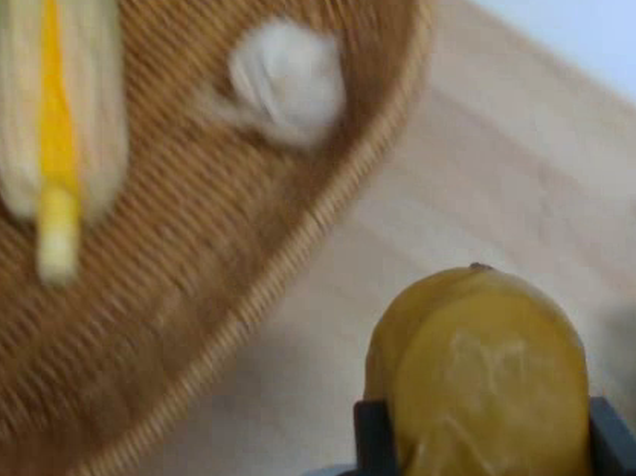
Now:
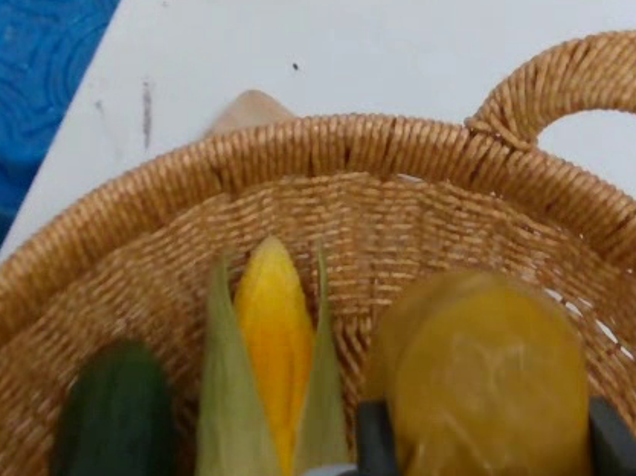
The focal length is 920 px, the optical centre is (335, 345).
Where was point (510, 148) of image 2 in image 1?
out of view
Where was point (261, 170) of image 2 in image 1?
out of view
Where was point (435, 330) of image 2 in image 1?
moved
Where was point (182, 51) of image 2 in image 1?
out of view
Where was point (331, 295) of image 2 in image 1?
out of view
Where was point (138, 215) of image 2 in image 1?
out of view
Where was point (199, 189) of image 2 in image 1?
out of view
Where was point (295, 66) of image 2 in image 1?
out of view
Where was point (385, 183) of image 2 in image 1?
out of view
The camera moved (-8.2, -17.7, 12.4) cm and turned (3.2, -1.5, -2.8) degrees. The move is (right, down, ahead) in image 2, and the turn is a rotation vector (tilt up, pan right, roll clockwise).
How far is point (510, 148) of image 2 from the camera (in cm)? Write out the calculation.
Match in image 1: out of view, so can't triangulate
Estimated depth ~ 26.5 cm
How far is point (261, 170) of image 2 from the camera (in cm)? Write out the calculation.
Match in image 1: out of view, so can't triangulate
Estimated depth ~ 28.3 cm
